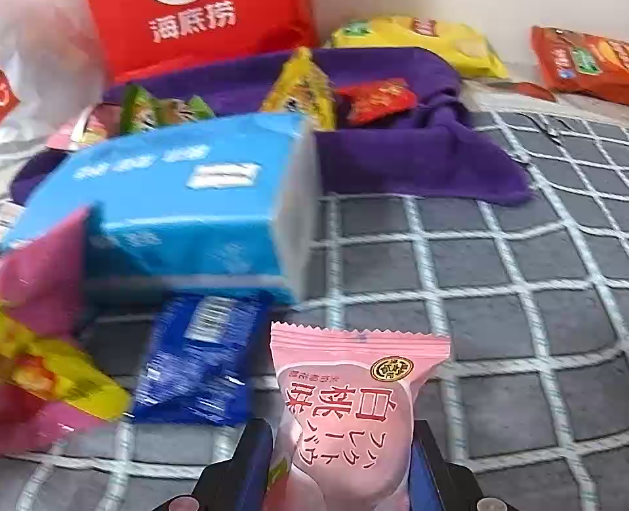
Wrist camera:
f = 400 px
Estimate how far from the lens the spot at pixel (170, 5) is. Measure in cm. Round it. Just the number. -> 34
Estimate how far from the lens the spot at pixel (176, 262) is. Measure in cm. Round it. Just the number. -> 16
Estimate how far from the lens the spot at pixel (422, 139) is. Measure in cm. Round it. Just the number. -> 21
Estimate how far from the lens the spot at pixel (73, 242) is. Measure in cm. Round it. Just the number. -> 14
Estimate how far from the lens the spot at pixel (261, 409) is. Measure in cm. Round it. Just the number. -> 14
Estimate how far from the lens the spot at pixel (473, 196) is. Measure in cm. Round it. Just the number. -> 22
